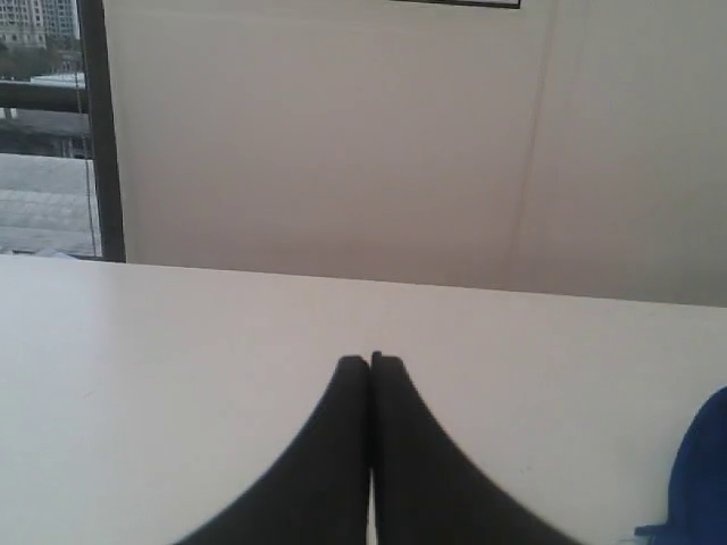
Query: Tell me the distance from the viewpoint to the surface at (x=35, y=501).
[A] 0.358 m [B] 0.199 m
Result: A
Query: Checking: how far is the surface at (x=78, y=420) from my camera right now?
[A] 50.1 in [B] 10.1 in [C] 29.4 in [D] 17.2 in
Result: D
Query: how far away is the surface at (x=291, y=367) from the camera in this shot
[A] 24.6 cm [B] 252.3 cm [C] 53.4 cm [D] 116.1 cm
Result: C
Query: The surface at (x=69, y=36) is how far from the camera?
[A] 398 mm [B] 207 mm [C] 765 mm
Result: C
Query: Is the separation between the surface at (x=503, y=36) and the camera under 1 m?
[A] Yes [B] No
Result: A
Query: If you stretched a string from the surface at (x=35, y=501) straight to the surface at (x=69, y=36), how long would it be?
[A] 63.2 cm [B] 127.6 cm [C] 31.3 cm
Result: A
